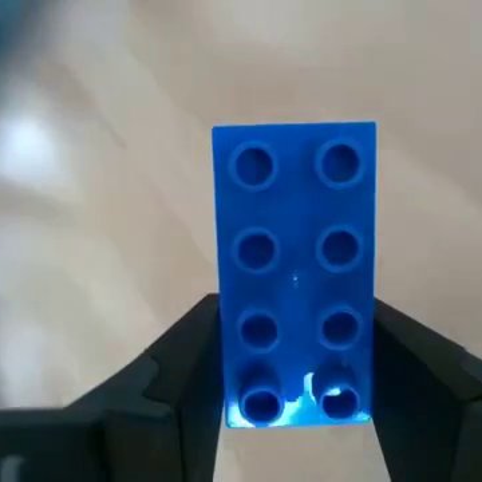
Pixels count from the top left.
| the blue studded plastic brick long side | 60 millimetres. |
| estimated depth of the blue studded plastic brick | 81 millimetres. |
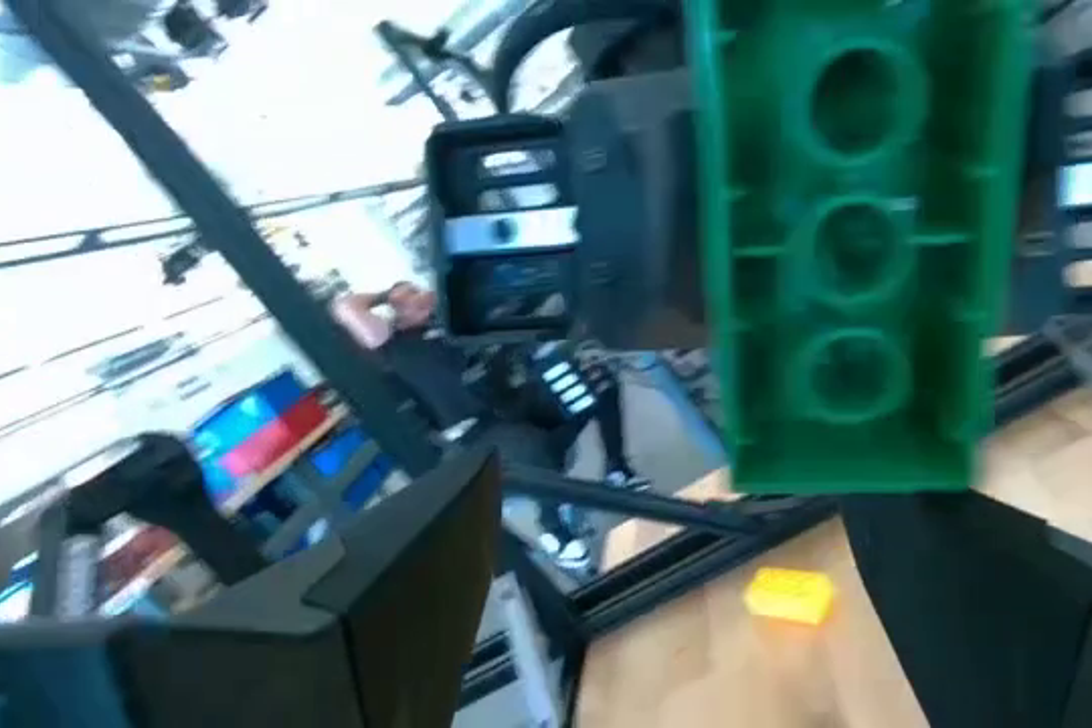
| the yellow block at [787, 595] long side | 67 millimetres. |
| estimated depth of the yellow block at [787, 595] | 491 millimetres. |
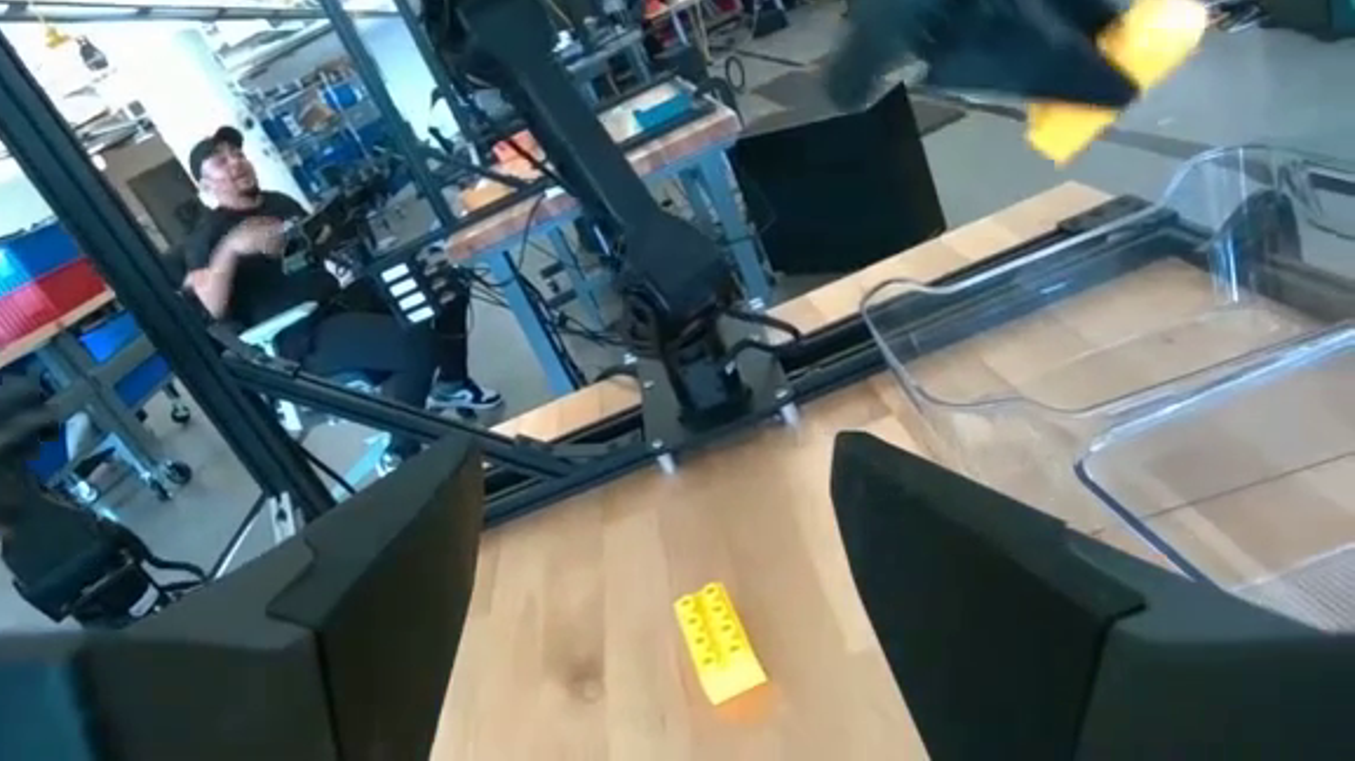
| estimated depth of the yellow block at [726, 663] | 399 millimetres. |
